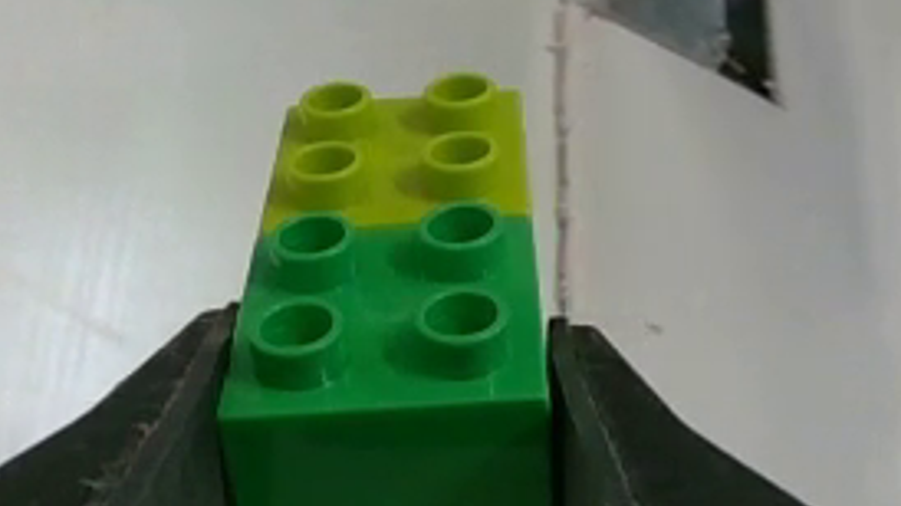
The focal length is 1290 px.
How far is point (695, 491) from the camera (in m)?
0.093
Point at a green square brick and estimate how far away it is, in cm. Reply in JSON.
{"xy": [386, 402], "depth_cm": 12.1}
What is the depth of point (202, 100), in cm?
37.5
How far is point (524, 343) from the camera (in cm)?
12.6
